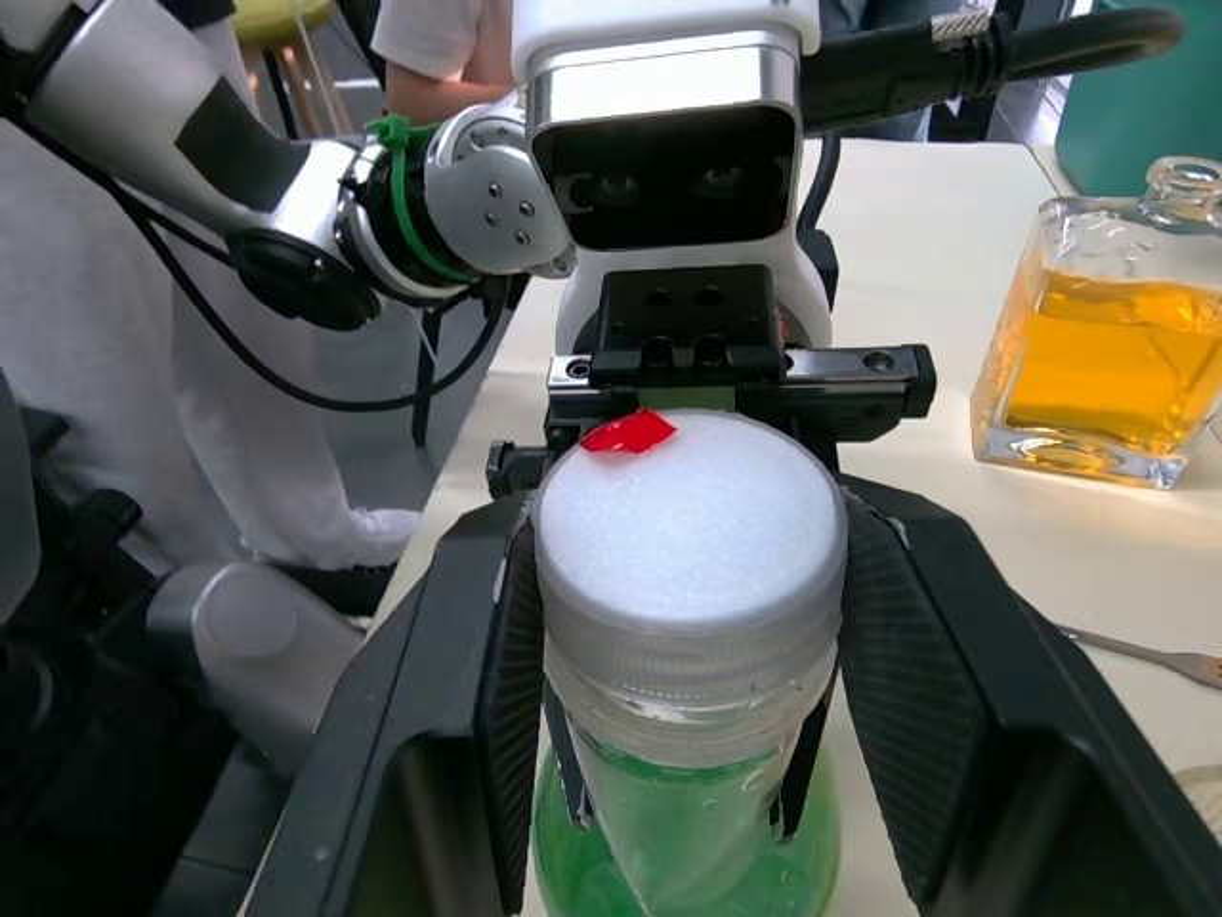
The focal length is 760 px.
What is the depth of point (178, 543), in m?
0.91
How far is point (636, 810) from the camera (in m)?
0.11
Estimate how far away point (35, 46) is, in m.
0.24
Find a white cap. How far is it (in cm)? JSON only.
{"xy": [690, 553], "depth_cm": 8.2}
